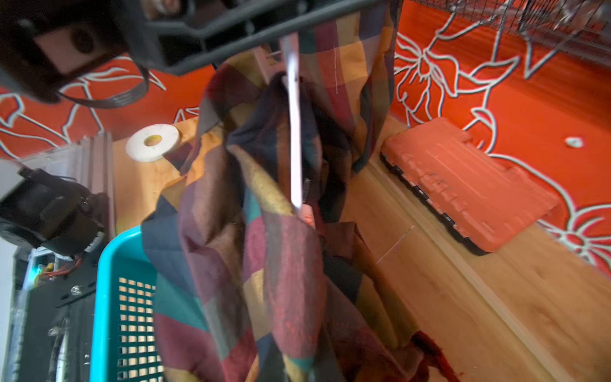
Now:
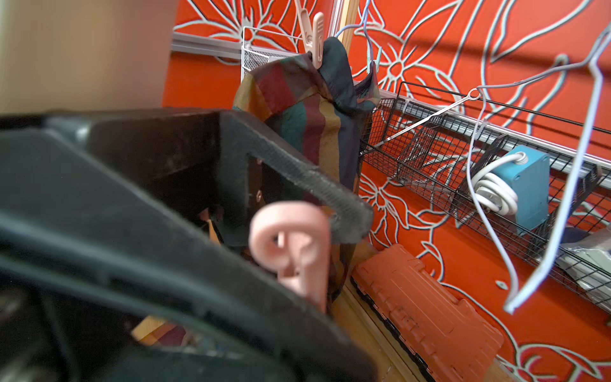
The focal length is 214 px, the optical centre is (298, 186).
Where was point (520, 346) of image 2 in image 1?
[579, 210]
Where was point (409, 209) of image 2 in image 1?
[461, 69]
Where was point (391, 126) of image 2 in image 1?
out of view
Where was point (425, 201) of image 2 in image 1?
[485, 51]
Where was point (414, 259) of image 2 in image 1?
[459, 131]
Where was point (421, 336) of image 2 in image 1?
[452, 197]
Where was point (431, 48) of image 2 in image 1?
out of view
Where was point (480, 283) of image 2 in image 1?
[543, 145]
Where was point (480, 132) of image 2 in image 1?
out of view
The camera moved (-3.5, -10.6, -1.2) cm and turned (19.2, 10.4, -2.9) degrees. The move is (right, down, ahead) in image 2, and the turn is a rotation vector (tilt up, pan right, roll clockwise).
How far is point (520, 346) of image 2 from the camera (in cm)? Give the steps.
Same point in image 1: (579, 210)
Lens distortion: small, but non-square pixels can throw off triangulation
Depth ≈ 43.9 cm
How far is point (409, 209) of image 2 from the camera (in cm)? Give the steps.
Same point in image 1: (461, 69)
Lens distortion: small, but non-square pixels can throw off triangulation
Depth ≈ 58.4 cm
